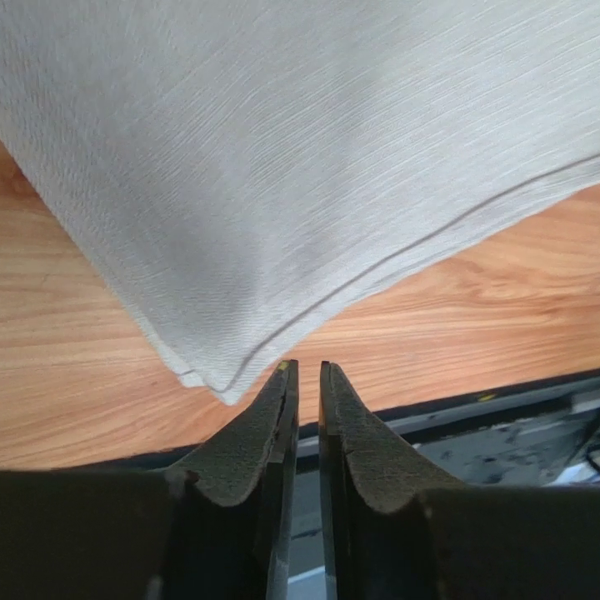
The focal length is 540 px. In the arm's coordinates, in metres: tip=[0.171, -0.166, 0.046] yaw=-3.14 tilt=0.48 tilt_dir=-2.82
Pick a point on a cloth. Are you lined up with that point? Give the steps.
Cloth: pixel (272, 148)
Spot straight below the gripper: (257, 292)
Offset right in the picture ~ 0.008 m
Offset up in the picture ~ 0.047 m
Picture right, in the arm's axes = (cos(yaw), sin(yaw)) = (cos(-3.14), sin(-3.14)) = (-1.000, -0.002)
Picture up, in the arm's axes = (-sin(yaw), cos(yaw)) = (0.002, -1.000)
Move = offset right * picture right + offset up * picture up = 0.008 * (-1.000, -0.002) + 0.047 * (0.002, -1.000) = (-0.008, -0.047) m
Goal = tip + move = (0.171, -0.166) + (-0.008, -0.047) = (0.163, -0.213) m
Length of the move = sqrt((-0.008)**2 + (-0.047)**2) = 0.048 m
Lined up (within 0.02 m)? 0.048 >= 0.02, so no
